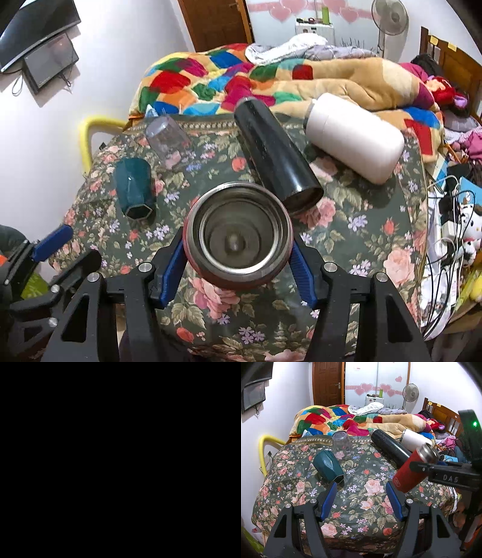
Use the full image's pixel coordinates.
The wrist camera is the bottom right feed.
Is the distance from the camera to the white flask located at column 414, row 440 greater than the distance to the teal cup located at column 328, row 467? Yes
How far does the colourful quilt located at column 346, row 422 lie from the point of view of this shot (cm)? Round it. 68 cm
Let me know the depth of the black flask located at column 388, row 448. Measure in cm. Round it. 31 cm
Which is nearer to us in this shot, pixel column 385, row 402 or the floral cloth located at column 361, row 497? The floral cloth located at column 361, row 497
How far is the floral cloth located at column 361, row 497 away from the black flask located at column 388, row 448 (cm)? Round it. 18 cm
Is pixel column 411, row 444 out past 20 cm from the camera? Yes
